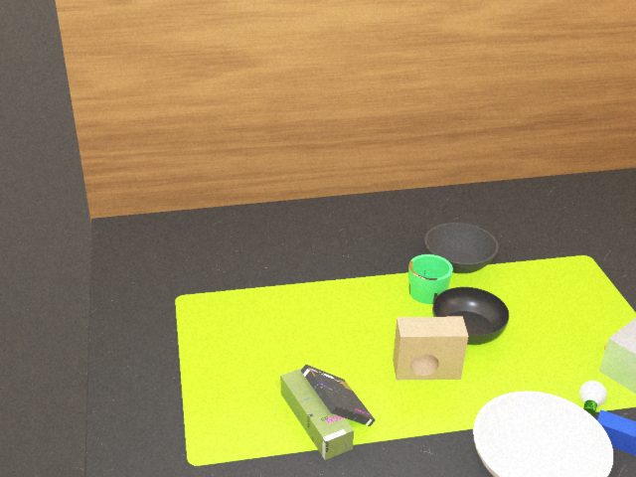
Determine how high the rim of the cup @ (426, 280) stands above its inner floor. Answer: 3.8 centimeters
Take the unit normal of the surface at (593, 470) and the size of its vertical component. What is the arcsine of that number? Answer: 38°
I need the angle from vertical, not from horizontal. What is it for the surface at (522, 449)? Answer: 90°
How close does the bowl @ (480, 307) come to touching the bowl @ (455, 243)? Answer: 4.7 centimeters
